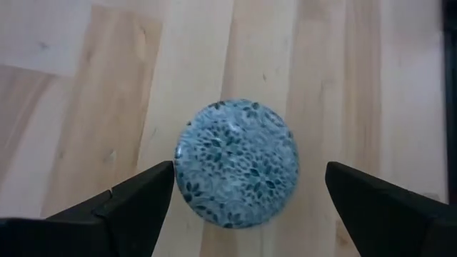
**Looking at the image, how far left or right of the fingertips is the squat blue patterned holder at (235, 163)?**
0.8 centimetres left

